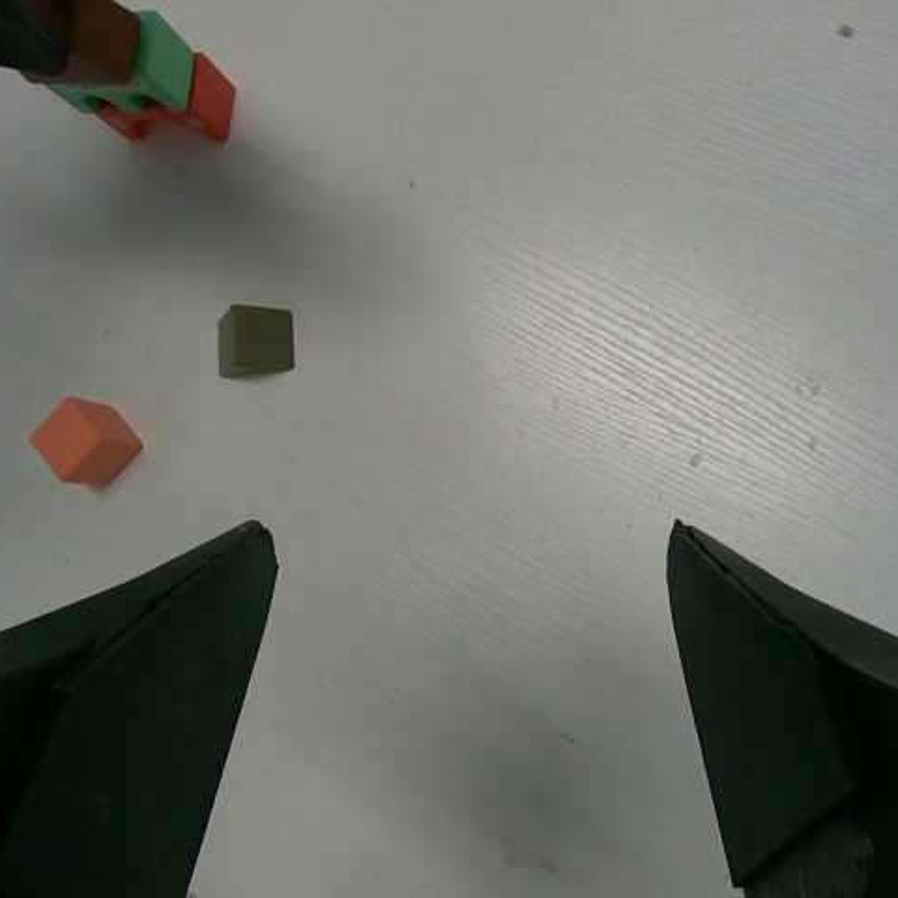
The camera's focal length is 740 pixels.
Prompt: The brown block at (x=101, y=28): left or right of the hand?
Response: left

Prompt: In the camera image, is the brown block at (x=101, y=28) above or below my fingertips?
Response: above

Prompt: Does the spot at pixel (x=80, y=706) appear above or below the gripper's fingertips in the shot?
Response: below

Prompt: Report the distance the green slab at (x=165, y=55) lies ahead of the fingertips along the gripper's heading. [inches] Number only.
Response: 10.3

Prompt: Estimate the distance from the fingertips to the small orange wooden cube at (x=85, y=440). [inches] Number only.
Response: 10.4

